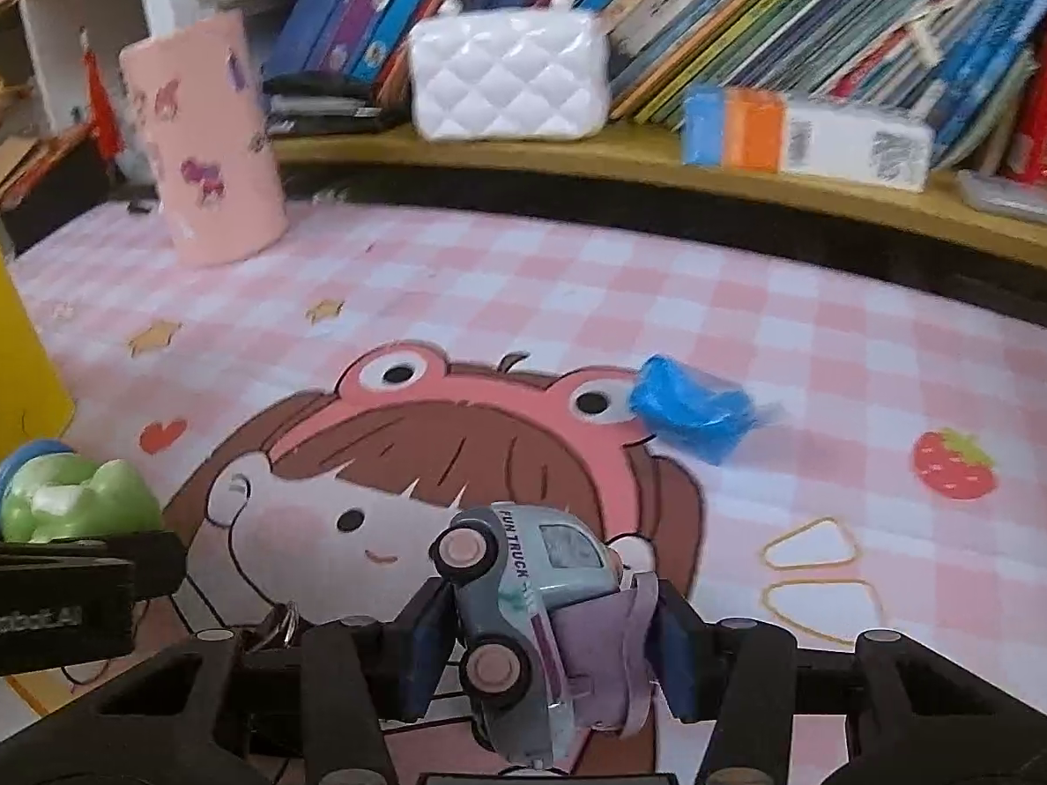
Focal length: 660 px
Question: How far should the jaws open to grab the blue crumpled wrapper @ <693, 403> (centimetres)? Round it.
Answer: Looks like 3 centimetres.

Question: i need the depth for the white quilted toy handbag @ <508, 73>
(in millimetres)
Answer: Roughly 363 millimetres.

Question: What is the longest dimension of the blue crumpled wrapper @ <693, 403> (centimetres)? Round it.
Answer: It measures roughly 4 centimetres.

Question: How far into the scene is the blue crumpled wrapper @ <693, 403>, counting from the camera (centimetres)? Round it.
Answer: About 21 centimetres from the camera.

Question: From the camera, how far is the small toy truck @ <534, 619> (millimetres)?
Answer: Estimated at 117 millimetres.

